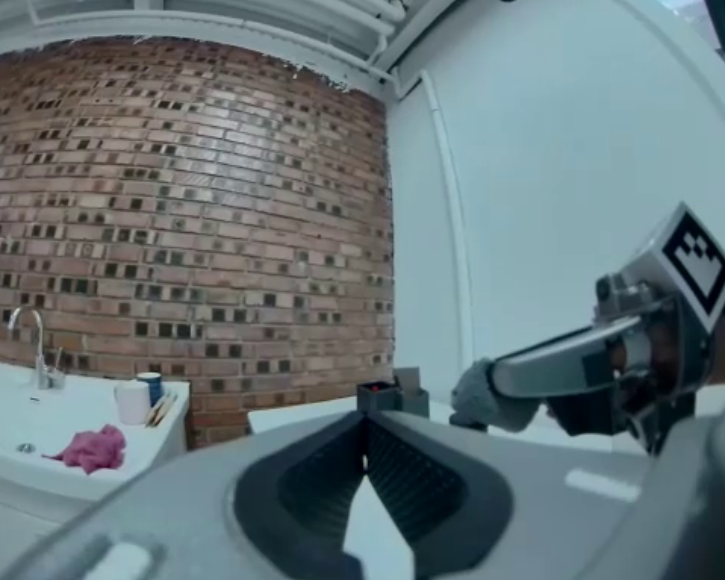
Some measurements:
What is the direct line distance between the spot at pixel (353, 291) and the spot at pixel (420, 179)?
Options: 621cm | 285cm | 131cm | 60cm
60cm
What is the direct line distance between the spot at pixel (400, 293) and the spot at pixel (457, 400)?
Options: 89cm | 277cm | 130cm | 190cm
89cm
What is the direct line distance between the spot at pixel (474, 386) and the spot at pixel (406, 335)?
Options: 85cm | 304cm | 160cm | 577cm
85cm
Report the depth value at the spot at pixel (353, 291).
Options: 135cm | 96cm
96cm
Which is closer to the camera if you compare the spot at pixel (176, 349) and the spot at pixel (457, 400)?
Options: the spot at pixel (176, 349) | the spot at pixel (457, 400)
the spot at pixel (457, 400)
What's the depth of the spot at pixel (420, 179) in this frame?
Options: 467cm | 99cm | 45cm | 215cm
99cm
